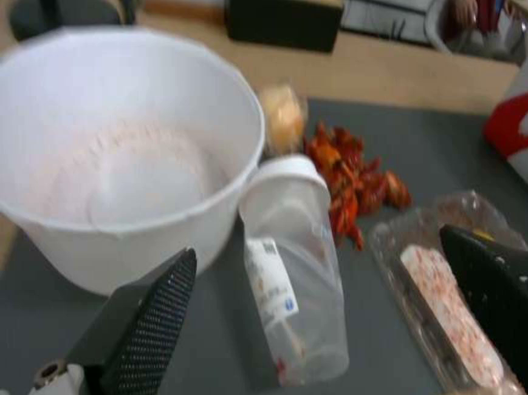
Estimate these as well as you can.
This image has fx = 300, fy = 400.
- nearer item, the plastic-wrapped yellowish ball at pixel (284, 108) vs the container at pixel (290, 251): container
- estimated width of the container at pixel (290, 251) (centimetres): 7.7
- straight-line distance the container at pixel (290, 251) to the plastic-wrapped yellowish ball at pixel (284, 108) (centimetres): 17.5
